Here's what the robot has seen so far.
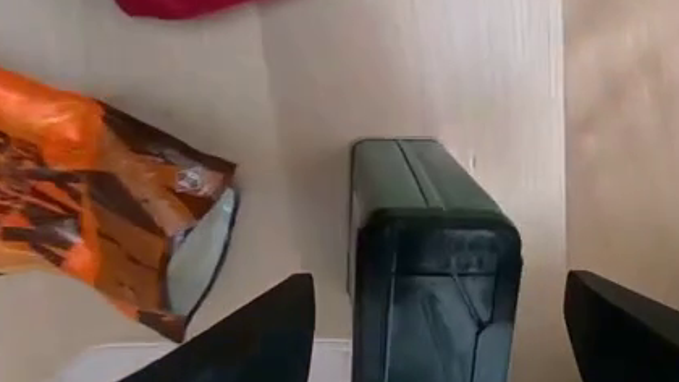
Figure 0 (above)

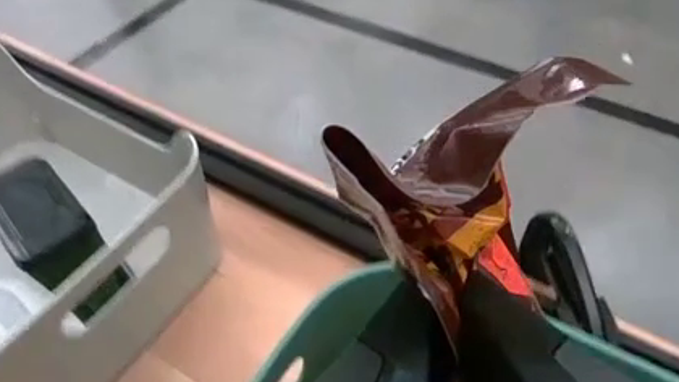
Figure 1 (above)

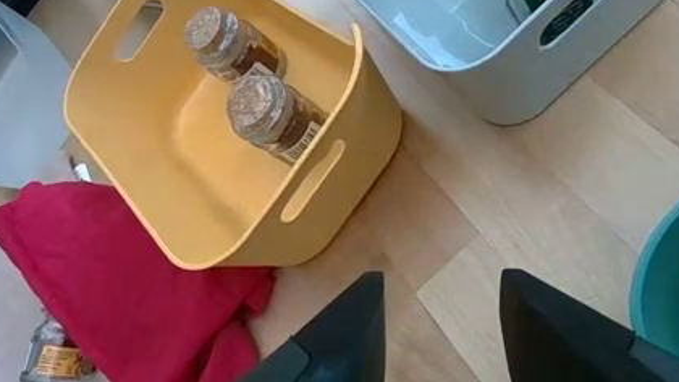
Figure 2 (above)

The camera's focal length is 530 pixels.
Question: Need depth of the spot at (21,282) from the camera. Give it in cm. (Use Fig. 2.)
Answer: 46.3 cm

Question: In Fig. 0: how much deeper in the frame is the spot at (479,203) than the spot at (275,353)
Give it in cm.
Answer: 2.2 cm

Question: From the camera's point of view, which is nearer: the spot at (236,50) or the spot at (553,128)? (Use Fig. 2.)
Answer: the spot at (553,128)

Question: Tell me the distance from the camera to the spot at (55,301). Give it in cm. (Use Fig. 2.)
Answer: 35.3 cm

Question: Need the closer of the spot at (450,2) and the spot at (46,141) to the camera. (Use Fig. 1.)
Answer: the spot at (46,141)

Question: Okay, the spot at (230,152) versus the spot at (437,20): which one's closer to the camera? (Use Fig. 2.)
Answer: the spot at (437,20)

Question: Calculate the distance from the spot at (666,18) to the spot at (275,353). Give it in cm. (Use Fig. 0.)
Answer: 15.8 cm

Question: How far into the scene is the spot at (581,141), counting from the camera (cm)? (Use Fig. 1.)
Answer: 152.6 cm

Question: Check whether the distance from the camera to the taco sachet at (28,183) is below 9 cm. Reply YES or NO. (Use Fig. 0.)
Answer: NO

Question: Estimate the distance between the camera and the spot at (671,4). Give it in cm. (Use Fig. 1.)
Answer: 193.9 cm

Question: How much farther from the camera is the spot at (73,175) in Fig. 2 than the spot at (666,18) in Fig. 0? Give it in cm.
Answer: 31.2 cm

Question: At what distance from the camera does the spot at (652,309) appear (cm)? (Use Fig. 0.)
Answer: 8.0 cm

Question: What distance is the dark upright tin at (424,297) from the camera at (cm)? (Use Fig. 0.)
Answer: 9.5 cm

